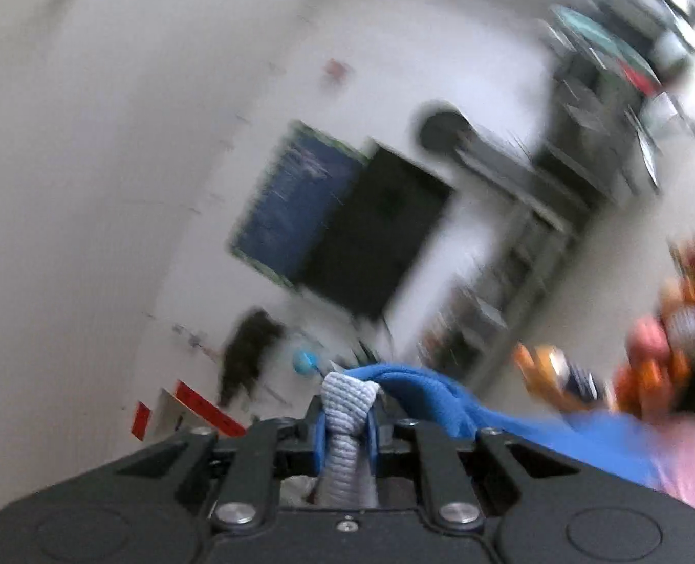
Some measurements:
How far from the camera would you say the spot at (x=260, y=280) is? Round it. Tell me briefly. Approximately 280 centimetres.
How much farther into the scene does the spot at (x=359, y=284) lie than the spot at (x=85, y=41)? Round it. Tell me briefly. 136 centimetres behind.
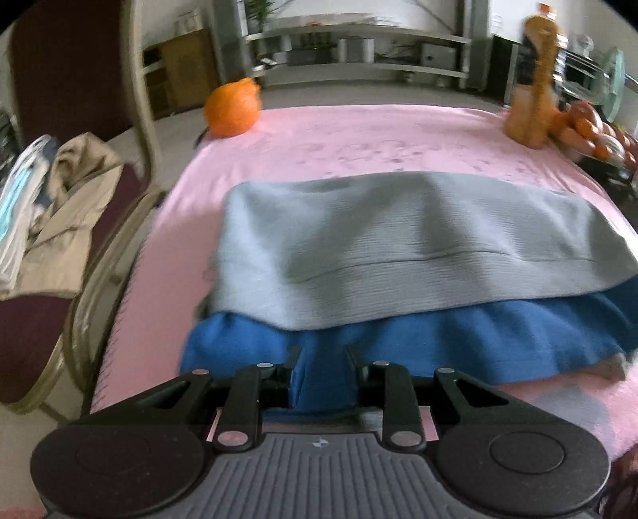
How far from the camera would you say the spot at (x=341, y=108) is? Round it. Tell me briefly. Approximately 49 centimetres.
